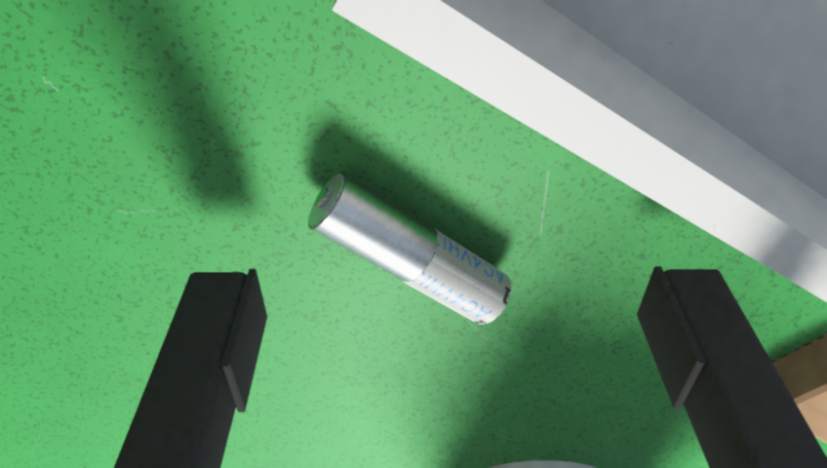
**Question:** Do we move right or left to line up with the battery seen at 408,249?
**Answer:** left

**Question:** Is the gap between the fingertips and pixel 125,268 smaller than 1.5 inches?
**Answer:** no

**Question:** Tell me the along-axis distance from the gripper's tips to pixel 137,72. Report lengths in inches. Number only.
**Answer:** 0.6

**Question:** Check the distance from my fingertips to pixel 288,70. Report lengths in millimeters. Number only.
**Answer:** 58

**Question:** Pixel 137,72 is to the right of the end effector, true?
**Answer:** no

